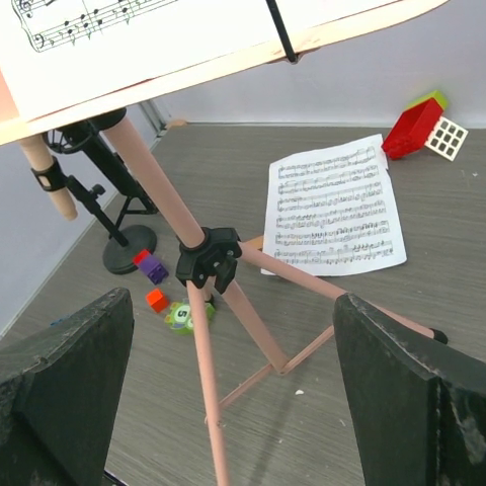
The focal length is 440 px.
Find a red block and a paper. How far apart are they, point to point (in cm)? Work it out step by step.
Red block: at (405, 141), depth ≈ 69.5 cm
Paper: at (330, 225), depth ≈ 69.9 cm
Gap across the image ≈ 17.9 cm
Depth gap = 69.9 − 69.5 = 0.4 cm
Straight-line distance = √(gap across the image² + depth gap²) = √(17.9² + 0.4²) = 17.9 cm
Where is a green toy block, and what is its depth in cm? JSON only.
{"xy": [434, 93], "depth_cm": 72.6}
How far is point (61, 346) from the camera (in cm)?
9.4
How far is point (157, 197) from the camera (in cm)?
31.5
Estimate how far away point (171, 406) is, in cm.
60.4
